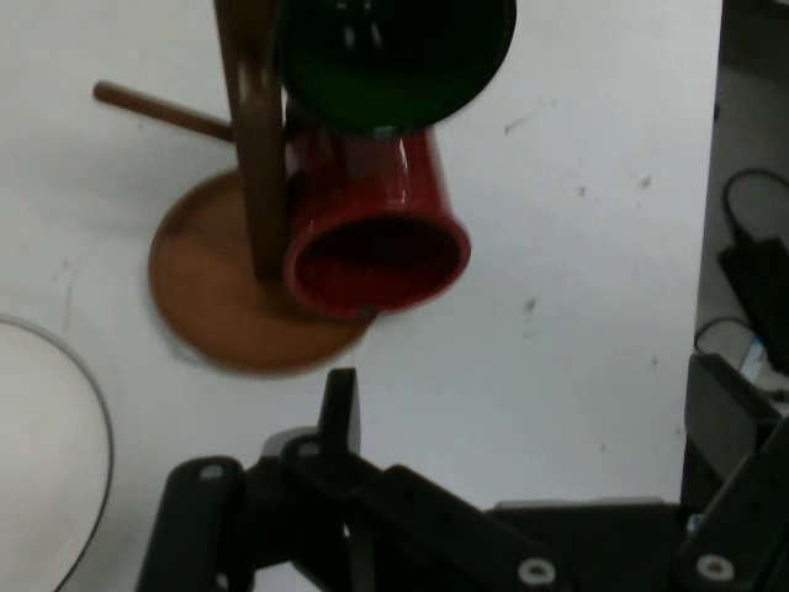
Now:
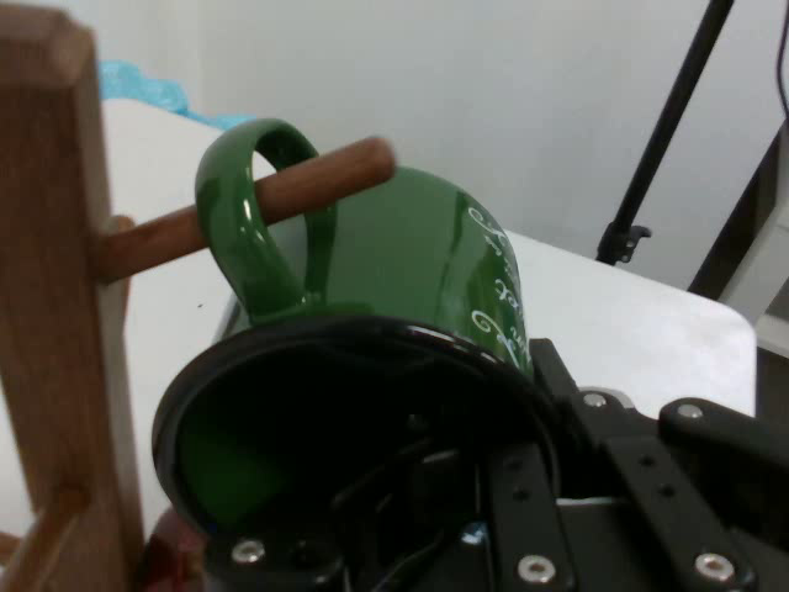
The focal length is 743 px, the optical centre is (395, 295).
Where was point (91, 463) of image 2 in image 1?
[261, 33]
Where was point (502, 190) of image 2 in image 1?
out of view
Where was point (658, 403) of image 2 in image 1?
[638, 27]
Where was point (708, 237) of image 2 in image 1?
out of view
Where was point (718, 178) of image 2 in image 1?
out of view
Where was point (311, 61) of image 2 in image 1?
out of view
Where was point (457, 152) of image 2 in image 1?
out of view
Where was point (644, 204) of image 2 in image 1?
out of view
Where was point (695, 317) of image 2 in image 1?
out of view
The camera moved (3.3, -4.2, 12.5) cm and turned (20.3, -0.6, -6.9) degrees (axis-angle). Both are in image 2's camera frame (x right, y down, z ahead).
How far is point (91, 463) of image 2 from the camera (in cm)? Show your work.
Same point in image 1: (261, 33)
Lens distortion: small
With the camera's turn undone = (261, 33) rotated by (-20.3, 0.6, 6.9) degrees = (292, 293)
Shift in x = 292 - 91 = 201 px
Pixels from centre = 292 - 395 = -103 px
Depth = (focal length * move right - pixels from centre * move ahead) / shift = (743 * 3.3 - (-103) * 12.5) / 201 = (2451.9 - (-1287.5)) / 201 = 3739.4 / 201 = 18.6 cm
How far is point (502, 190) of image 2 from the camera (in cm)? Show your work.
Same point in image 1: out of view, so can't triangulate
Depth by eye ~ 110.3 cm
